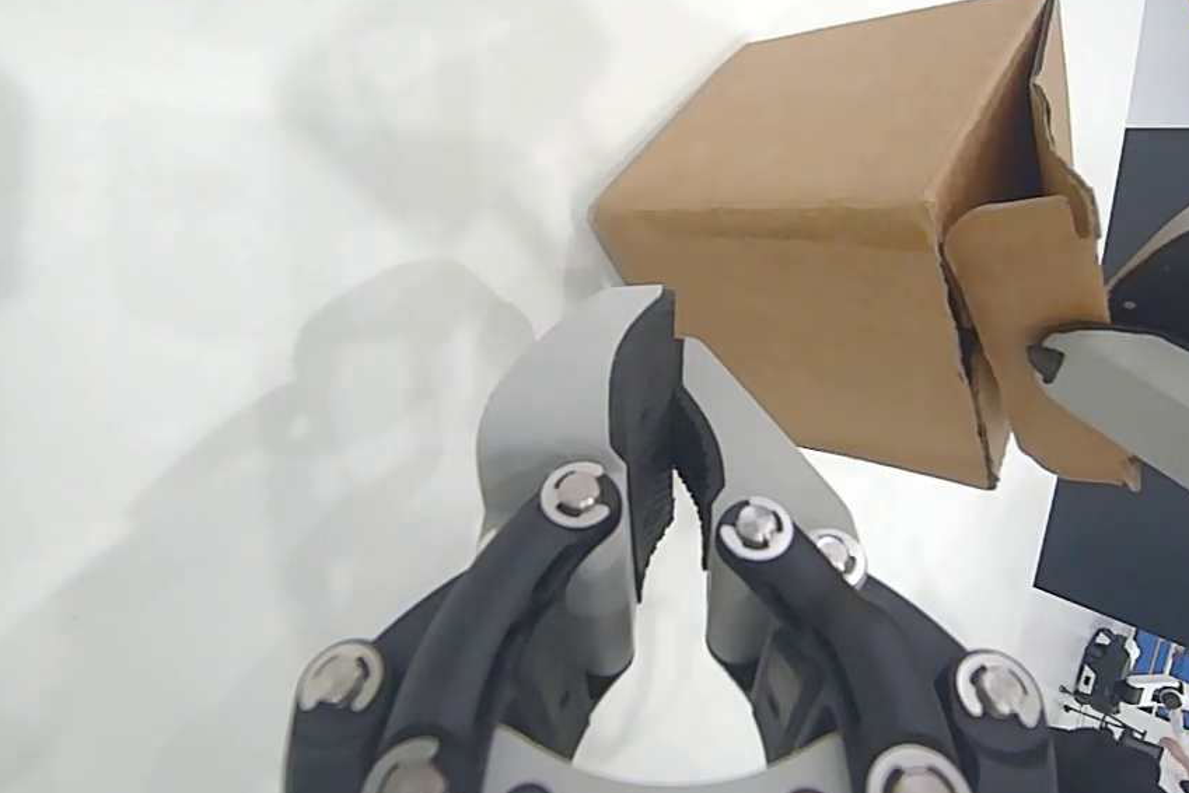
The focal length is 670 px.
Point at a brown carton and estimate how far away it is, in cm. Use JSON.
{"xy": [866, 212], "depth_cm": 11.7}
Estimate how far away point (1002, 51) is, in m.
0.13
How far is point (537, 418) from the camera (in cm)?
9.4
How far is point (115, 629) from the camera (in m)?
0.11
